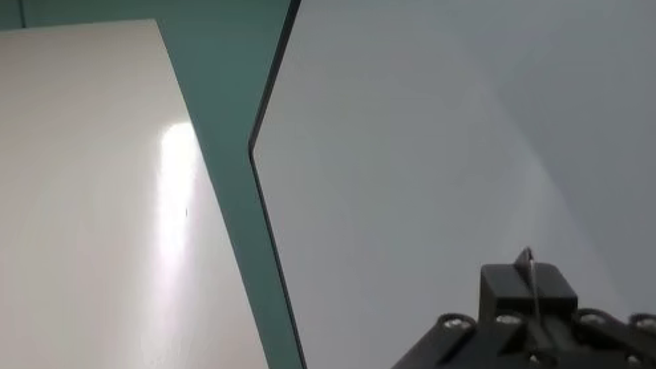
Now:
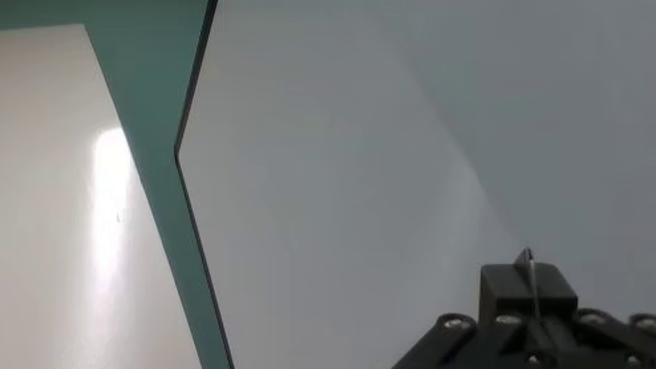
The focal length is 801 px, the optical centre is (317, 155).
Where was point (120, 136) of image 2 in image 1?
[188, 129]
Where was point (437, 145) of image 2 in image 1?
[545, 152]
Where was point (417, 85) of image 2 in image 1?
[524, 89]
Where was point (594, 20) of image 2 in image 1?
out of view
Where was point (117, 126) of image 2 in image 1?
[186, 120]
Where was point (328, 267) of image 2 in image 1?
[414, 272]
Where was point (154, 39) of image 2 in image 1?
[223, 34]
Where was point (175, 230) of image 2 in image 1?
[240, 225]
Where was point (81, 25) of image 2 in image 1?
[153, 21]
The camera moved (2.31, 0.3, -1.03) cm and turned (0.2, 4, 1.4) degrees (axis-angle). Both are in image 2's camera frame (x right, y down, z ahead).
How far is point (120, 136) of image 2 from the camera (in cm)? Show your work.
Same point in image 1: (188, 129)
Lens distortion: small
Without the rotation = (188, 129) rotated by (-0.2, -4, -1.4) degrees = (129, 135)
Parallax in x = 129 − 120 = 9 px, too small to triangulate
Depth ≈ 172.5 cm
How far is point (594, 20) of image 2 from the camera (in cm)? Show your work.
Same point in image 1: out of view, so can't triangulate
Depth ≈ 30.6 cm
